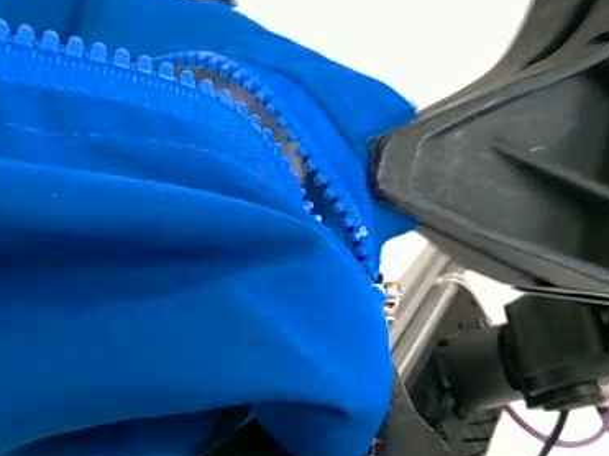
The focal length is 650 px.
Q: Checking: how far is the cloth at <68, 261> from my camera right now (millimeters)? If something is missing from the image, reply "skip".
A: ~92 mm
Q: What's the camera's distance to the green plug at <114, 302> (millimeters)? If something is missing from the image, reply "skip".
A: skip
